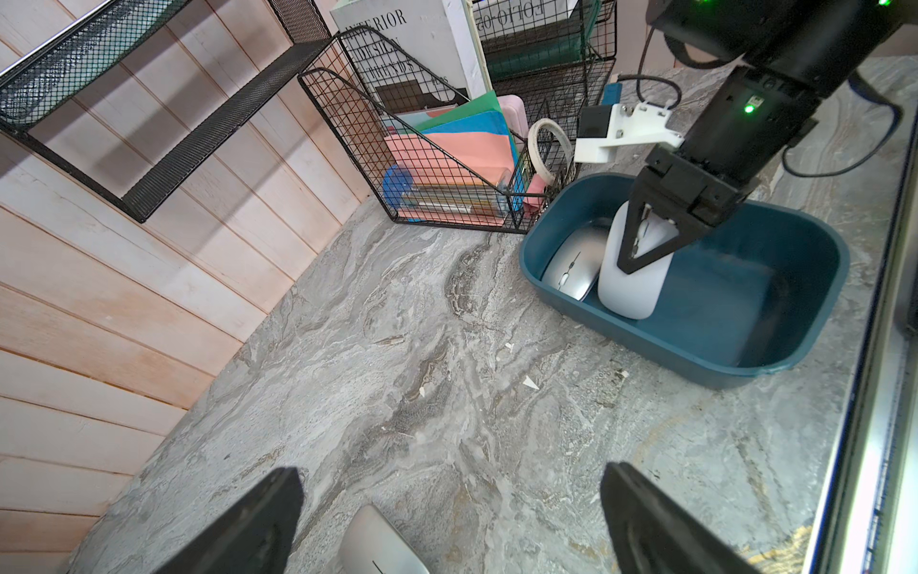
**Question:** Which side of the grey mouse at 383,541 needs a block so the silver mouse at 569,269 can't slide sideways into it, right or left, from the camera's view?
**Answer:** Right

**Question:** If this photo were rotated 180 degrees, which would then sit nearer the top edge, the grey mouse at 383,541 or the silver mouse at 569,269?
**Answer:** The grey mouse

**Question:** A guess about which side of the silver mouse at 569,269 the grey mouse at 383,541 is on turned out incorrect. Which side was guessed, right or left?
**Answer:** Right

**Question:** The box at 670,355 gets reached by a sideways scan starting at the image centre if the scan goes which way, left or right?
**Answer:** Right

